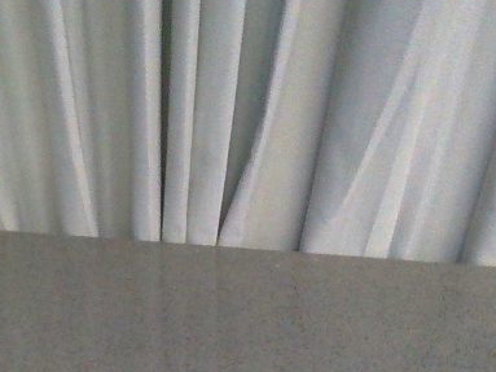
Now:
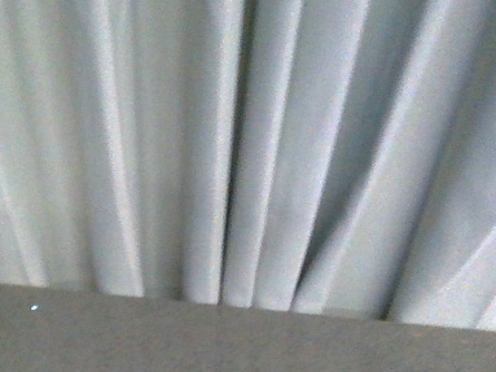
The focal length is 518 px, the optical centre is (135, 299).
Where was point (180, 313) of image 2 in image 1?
[127, 247]
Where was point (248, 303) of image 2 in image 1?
[182, 240]
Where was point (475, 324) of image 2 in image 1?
[364, 252]
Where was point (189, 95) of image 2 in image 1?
[126, 61]
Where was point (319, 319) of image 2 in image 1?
[238, 250]
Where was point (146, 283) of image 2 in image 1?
[101, 227]
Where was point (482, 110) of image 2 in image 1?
[343, 69]
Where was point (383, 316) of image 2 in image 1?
[295, 250]
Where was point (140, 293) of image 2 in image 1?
[95, 234]
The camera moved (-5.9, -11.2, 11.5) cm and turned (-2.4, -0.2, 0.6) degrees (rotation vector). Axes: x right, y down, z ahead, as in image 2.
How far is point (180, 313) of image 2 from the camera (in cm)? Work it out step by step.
Match in image 1: (127, 247)
Lens distortion: small
With the camera's turn undone = (127, 247) rotated by (2.4, 0.2, -0.6) degrees = (128, 225)
Parallax in y = 225 − 313 = -88 px
Pixels from centre = 225 − 299 = -74 px
Depth = (focal length × move down − pixels from centre × move ahead) / parallax = (518 × (-11.2) − (-74) × 11.5) / (-88) = (-5801.6 − (-851)) / (-88) = -4950.6 / (-88) = 56.3 cm
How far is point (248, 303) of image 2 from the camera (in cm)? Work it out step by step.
Match in image 1: (182, 240)
Lens distortion: small
With the camera's turn undone = (182, 240) rotated by (2.4, 0.2, -0.6) degrees = (183, 217)
Parallax in y = 217 − 303 = -86 px
Pixels from centre = 217 − 299 = -82 px
Depth = (focal length × move down − pixels from centre × move ahead) / parallax = (518 × (-11.2) − (-82) × 11.5) / (-86) = (-5801.6 − (-943)) / (-86) = -4858.6 / (-86) = 56.5 cm
